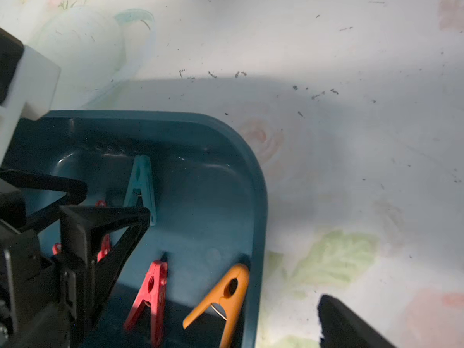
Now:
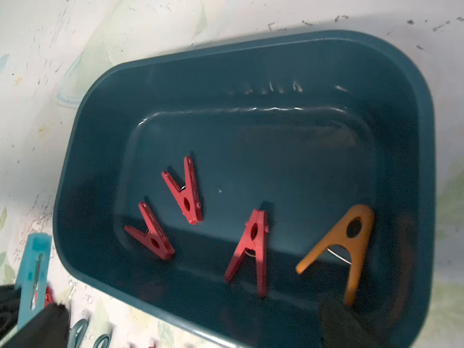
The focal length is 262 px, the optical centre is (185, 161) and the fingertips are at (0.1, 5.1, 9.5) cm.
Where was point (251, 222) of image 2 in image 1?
[149, 275]
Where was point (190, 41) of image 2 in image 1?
[110, 77]
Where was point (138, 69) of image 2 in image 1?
[57, 119]
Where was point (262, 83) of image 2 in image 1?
[164, 140]
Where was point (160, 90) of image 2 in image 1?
[79, 134]
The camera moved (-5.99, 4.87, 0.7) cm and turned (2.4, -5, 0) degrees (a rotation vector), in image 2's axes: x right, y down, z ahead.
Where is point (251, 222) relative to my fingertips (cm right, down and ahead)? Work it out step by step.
Match in image 1: (149, 275)
Lens distortion: small
Corrected for the turn = (149, 275) rotated by (-2.4, 5, 0) degrees = (172, 287)
Parallax in x = 172 - 251 = -79 px
Pixels from centre = 172 - 185 = -13 px
Depth = (focal length * move right - pixels from centre * move ahead) / parallax = (262 * (-5.99) - (-13) * 0.7) / (-79) = (-1569.38 - (-9.1)) / (-79) = -1560.28 / (-79) = 19.8 cm
Right of the camera ~ 5.0 cm
Down from the camera ~ 4.2 cm
From the fingertips = (right, down, depth) - fingertips = (5.0, 4.2, 19.8) - (0.1, 5.1, 9.5) = (4.9, -0.9, 10.3) cm
Between the fingers? no
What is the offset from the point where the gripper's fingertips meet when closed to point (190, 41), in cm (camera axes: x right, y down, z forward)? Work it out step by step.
Match in image 1: (110, 77)
Lens distortion: small
Corrected for the turn = (110, 77) rotated by (-2.4, 5, 0) degrees = (135, 91)
Parallax in x = 135 - 190 = -55 px
Pixels from centre = 135 - 185 = -50 px
Depth = (focal length * move right - pixels from centre * move ahead) / parallax = (262 * (-5.99) - (-50) * 0.7) / (-55) = (-1569.38 - (-35)) / (-55) = -1534.38 / (-55) = 27.9 cm
Right of the camera ~ 0.6 cm
Down from the camera ~ -12.0 cm
From the fingertips = (right, down, depth) - fingertips = (0.6, -12.0, 27.9) - (0.1, 5.1, 9.5) = (0.5, -17.1, 18.4) cm
Between the fingers? no
